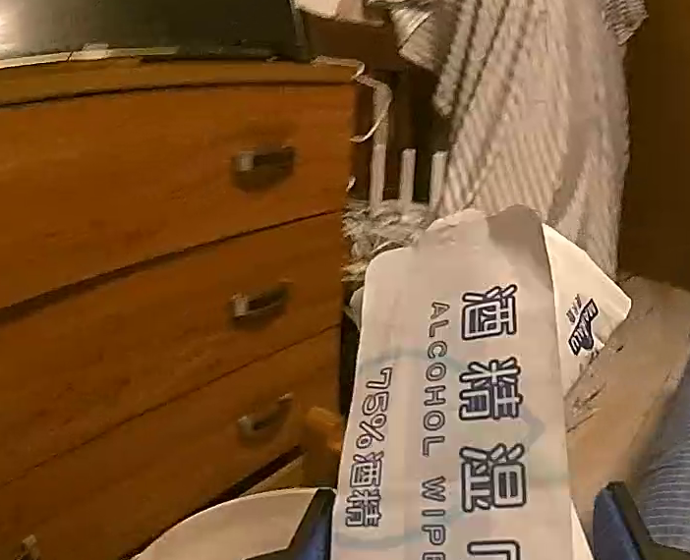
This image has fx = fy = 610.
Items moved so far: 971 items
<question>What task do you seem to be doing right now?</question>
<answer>I seem to be picking up or moving a packet of alcohol wipes.</answer>
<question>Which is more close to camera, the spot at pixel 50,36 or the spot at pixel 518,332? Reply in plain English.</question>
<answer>Of the two, the spot at pixel 50,36 and the spot at pixel 518,332, the one nearest the camera is the spot at pixel 518,332.</answer>
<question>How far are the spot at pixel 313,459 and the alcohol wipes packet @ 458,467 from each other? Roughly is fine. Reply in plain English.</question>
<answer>The 3D distance between the spot at pixel 313,459 and the alcohol wipes packet @ 458,467 comes to 401 millimeters.</answer>
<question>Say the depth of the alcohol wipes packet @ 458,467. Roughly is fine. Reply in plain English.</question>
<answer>The alcohol wipes packet @ 458,467 has a depth from the camera of 91 millimeters.</answer>
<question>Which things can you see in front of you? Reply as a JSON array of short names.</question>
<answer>["alcohol wipes packet", "wooden drawers", "drawer handles", "striped fabric", "round white object", "gripper jaws"]</answer>
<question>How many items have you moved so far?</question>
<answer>971 items</answer>
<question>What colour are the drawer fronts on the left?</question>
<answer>Orange-brown</answer>
